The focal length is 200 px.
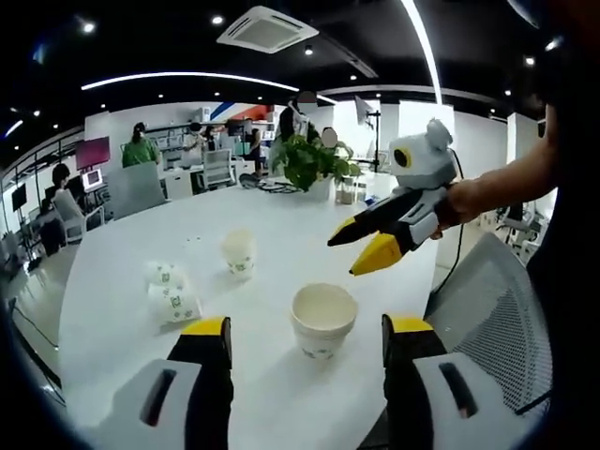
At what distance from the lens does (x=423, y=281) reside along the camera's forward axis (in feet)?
1.203

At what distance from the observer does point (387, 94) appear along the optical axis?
14.993 feet

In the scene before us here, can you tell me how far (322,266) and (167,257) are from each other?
410 mm

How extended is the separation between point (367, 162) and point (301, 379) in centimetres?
232.0

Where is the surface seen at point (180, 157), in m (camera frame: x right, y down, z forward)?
(-3.183, -1.716, 4.135)

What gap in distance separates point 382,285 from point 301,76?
215.22 inches

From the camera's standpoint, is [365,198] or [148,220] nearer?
[148,220]

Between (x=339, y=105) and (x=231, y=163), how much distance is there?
4.493m

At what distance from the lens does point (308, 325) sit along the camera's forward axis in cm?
18.6

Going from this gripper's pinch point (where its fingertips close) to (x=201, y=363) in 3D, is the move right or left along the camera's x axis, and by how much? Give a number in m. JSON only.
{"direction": "left", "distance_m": 0.038}

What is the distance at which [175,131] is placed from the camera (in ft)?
12.817

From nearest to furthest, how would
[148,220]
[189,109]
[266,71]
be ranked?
[148,220], [266,71], [189,109]

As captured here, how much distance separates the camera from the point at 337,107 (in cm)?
556.8

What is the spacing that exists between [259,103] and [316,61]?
284.7cm

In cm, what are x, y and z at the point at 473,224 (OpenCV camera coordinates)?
(316.2, 0.8, 270.2)

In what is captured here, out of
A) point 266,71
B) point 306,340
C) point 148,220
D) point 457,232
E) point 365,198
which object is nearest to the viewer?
point 306,340

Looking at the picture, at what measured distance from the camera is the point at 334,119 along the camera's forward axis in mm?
5749

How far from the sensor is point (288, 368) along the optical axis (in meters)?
0.211

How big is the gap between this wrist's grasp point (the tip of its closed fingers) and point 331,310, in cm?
9.6

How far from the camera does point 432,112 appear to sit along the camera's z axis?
3978 mm

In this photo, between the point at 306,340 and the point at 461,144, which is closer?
the point at 306,340

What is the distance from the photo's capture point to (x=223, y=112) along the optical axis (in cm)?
505.6

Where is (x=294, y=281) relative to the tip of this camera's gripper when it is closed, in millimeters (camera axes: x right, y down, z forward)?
(-18, 65, 262)

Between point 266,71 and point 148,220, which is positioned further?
point 266,71

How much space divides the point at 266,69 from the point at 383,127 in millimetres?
3737

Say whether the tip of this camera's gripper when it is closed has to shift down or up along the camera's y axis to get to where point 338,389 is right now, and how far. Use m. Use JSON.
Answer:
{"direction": "down", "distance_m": 0.157}

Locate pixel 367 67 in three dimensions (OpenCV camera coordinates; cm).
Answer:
(141.3, -351.8, 323.2)
